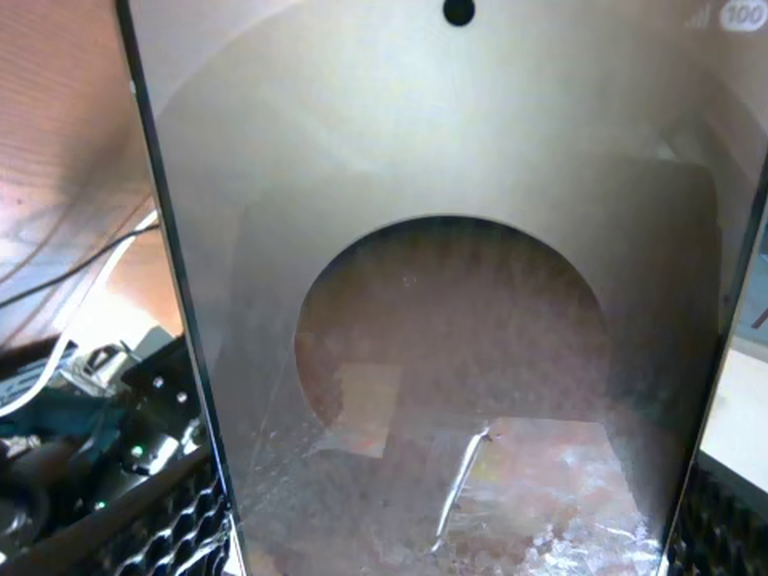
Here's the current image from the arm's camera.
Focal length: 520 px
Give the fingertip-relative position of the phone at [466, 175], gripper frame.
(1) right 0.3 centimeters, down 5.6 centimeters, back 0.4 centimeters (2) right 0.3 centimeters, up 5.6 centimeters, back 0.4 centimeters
(2) right 0.3 centimeters, up 5.6 centimeters, back 0.4 centimeters
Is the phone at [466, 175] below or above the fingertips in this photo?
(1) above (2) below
(1) above
